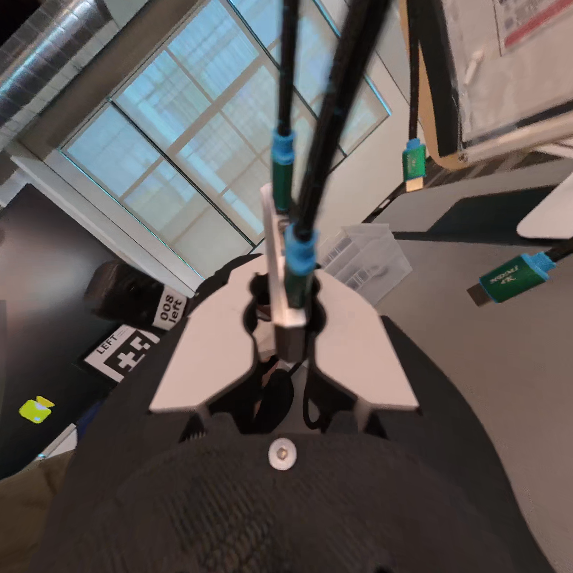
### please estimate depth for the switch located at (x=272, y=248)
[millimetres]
116 millimetres

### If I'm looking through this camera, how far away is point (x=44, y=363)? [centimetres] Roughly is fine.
135 centimetres

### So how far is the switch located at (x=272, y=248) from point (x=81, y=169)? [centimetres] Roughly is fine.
333 centimetres

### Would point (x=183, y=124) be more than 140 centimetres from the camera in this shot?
yes

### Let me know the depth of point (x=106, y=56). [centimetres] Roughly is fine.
223 centimetres

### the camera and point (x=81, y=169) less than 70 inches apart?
no

